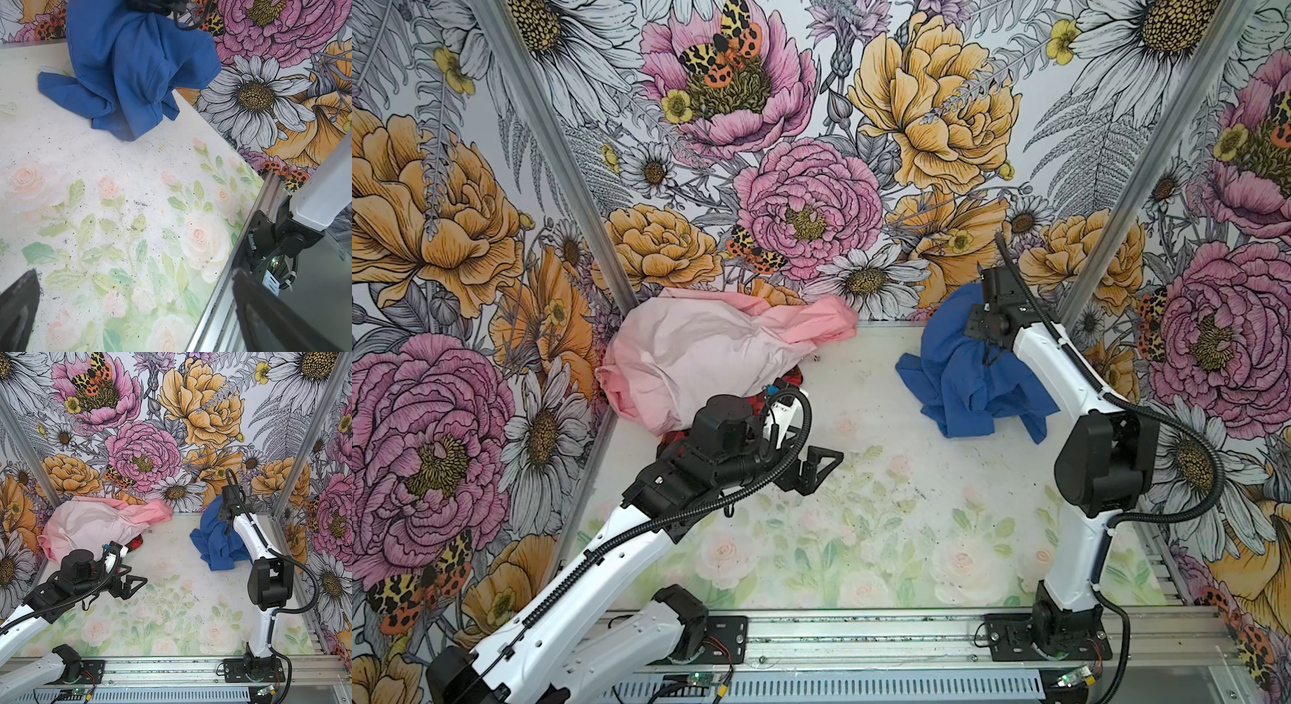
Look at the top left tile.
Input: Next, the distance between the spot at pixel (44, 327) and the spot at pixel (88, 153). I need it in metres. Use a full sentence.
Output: As the crow flies, the spot at pixel (44, 327) to the spot at pixel (88, 153) is 0.291 metres.
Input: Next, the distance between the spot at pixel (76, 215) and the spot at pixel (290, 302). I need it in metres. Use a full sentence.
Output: As the crow flies, the spot at pixel (76, 215) to the spot at pixel (290, 302) is 0.512 metres.
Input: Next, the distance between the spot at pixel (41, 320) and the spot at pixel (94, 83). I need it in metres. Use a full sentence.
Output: As the crow flies, the spot at pixel (41, 320) to the spot at pixel (94, 83) is 0.417 metres.
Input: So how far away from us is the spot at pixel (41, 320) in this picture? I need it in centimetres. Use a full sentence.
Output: The spot at pixel (41, 320) lies at roughly 24.7 centimetres from the camera.
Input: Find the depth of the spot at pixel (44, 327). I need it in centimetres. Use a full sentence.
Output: Looking through the camera, the spot at pixel (44, 327) is about 24.6 centimetres away.
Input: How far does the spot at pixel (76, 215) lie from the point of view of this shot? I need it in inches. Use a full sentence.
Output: Relative to the camera, the spot at pixel (76, 215) sits at a depth of 13.1 inches.
